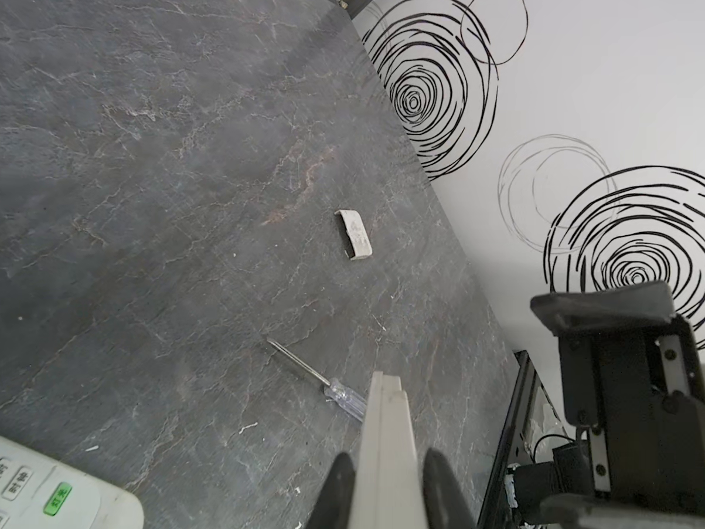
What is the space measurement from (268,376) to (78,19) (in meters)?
0.283

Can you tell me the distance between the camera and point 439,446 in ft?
1.448

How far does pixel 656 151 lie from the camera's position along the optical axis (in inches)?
22.54

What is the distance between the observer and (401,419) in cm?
11.9

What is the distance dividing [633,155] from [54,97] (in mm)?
727

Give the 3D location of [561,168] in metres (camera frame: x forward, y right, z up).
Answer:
(0.649, 0.369, 0.157)

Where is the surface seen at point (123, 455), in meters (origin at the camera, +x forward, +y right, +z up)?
(0.228, -0.121, -0.095)

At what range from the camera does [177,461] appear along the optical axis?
0.246 metres

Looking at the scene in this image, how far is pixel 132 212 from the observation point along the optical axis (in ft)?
0.919

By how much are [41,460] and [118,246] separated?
0.389 ft

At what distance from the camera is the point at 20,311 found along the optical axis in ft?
0.719

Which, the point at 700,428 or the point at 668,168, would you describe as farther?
the point at 668,168

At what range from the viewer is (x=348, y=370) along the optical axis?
1.248ft

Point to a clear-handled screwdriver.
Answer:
(319, 377)

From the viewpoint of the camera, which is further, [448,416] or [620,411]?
[448,416]

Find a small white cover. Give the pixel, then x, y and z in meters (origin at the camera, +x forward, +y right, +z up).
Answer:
(354, 234), at (0.450, 0.005, 0.033)

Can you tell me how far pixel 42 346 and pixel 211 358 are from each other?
0.091 meters

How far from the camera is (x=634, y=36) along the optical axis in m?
0.553

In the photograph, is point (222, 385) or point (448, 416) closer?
point (222, 385)
